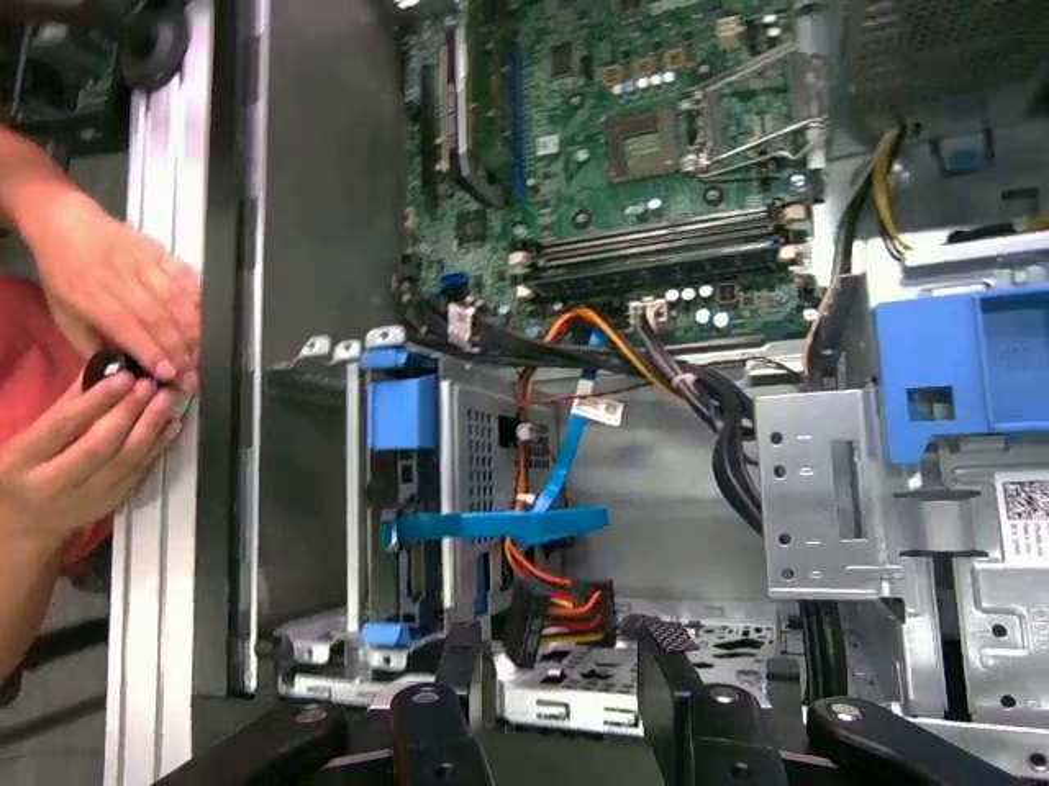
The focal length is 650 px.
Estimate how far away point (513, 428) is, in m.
0.325
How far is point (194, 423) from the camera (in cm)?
51.5
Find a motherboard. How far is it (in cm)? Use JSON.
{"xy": [610, 148], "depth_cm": 38.5}
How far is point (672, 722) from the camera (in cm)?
11.5
